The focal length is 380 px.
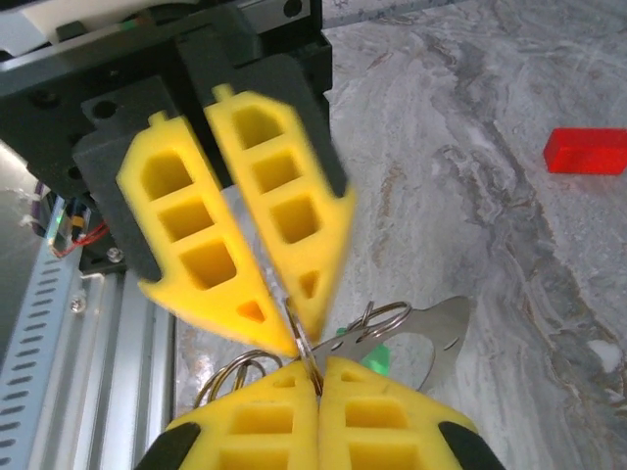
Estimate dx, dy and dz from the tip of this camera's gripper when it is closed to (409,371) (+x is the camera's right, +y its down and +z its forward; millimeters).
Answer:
(63, 57, 166)

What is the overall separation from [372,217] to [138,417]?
0.780 feet

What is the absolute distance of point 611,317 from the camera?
266 mm

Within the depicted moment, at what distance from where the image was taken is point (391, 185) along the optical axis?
0.363 meters

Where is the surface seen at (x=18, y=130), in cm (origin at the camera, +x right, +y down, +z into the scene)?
(-7.6, -2.7, 9.7)

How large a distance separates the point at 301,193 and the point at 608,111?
44.7 centimetres

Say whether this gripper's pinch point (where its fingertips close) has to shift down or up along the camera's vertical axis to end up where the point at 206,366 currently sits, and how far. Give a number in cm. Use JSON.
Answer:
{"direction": "down", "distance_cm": 6.0}

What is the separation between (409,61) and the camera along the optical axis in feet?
1.605

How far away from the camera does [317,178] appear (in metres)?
0.093

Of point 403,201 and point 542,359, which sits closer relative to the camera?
point 542,359

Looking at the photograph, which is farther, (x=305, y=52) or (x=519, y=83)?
(x=519, y=83)

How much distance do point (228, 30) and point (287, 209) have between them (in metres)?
0.050

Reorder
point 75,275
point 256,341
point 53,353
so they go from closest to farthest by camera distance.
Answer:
point 256,341 < point 53,353 < point 75,275

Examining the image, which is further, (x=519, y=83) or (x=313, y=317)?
(x=519, y=83)

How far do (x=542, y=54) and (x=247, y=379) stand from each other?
50.3 cm

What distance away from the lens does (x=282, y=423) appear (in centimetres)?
7.3

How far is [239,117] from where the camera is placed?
0.310 feet

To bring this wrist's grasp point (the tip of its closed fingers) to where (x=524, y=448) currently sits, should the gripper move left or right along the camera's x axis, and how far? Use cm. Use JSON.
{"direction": "right", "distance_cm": 12.4}

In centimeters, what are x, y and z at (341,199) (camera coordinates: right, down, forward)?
(0.6, -0.9, 9.3)

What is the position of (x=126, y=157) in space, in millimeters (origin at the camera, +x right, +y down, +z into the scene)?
(-44, -18, 90)

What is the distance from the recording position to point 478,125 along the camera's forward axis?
40.1cm

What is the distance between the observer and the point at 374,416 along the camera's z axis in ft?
0.239

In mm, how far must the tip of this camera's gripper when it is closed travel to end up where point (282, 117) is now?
65

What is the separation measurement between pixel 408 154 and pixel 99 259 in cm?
30.8

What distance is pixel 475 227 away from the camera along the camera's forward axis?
0.323 metres

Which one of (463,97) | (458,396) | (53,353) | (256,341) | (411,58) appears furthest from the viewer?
(411,58)

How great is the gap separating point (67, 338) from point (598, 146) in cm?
46.8
